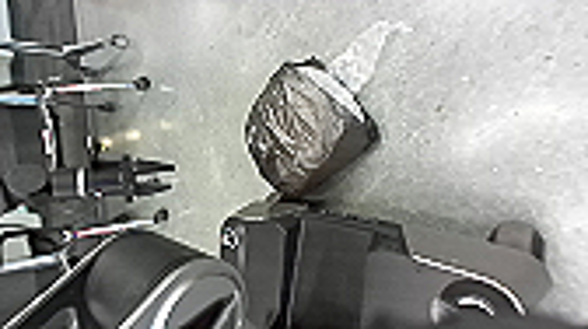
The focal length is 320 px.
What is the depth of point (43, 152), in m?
1.347
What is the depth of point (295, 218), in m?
0.721
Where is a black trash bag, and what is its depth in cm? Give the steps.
Pixel: (309, 131)
Edge pixels: (263, 91), (337, 165)
Size in the image = √((337 - 263)² + (165 - 91)²) = 105 px
Physical size ≈ 25.3 cm
Depth = focal length × physical size / size in the image = 320 × 25.3 / 105 = 77.1 cm
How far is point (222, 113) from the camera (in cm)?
122.0
